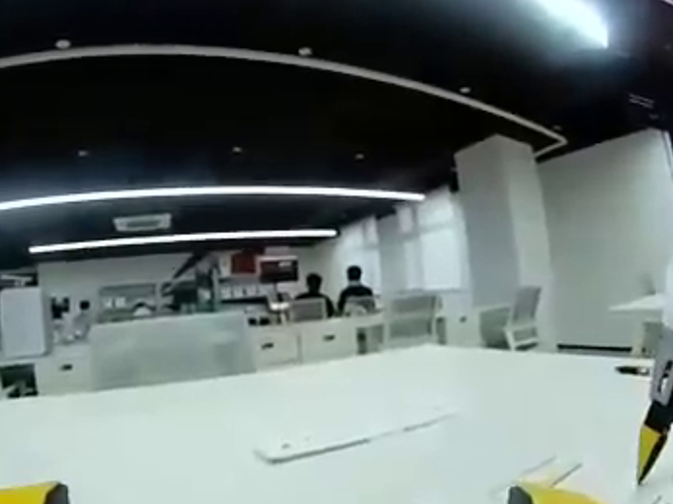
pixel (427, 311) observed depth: 3.3 m
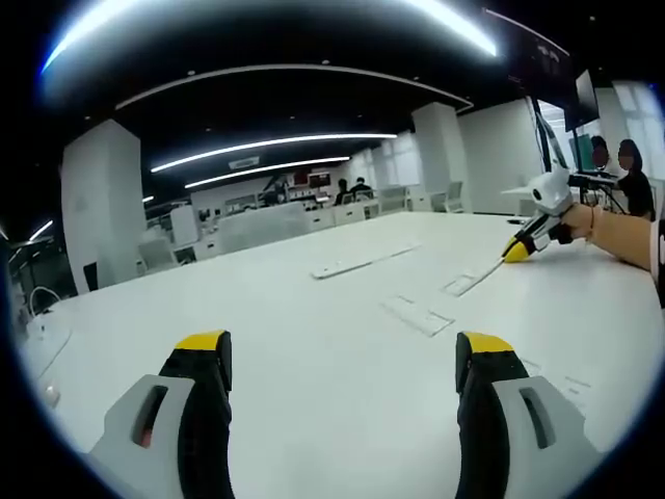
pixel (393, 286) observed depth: 0.4 m
